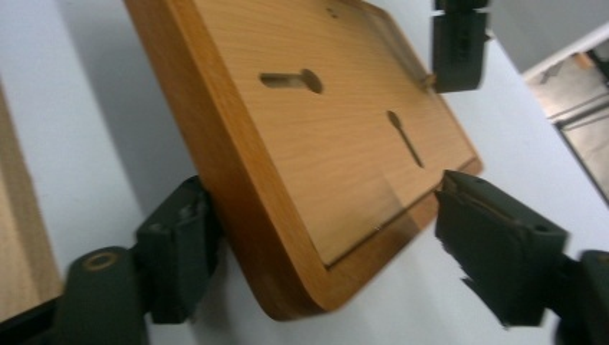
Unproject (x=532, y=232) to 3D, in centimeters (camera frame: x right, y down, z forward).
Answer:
(4.6, 1.2, 6.2)

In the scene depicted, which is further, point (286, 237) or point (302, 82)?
point (302, 82)

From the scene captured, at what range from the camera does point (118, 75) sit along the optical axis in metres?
0.107

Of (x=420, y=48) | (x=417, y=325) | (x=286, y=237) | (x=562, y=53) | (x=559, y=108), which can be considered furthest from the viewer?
(x=559, y=108)

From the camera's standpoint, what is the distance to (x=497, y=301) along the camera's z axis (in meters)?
0.072

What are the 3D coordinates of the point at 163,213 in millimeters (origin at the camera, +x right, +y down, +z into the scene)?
(-29, 8, 64)

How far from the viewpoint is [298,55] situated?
97 mm

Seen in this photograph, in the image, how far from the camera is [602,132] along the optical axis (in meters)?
3.495

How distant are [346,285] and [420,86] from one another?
142 millimetres

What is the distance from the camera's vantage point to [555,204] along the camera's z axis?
28.9 centimetres

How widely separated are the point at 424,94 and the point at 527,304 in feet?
0.445

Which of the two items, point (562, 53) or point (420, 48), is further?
point (562, 53)

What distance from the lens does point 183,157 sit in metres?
0.109

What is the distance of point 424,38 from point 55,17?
0.261 m

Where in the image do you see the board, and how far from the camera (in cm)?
(323,144), 8.8 cm

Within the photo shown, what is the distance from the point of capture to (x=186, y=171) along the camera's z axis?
0.352 ft

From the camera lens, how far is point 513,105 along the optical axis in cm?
34.1

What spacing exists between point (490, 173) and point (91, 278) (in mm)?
259
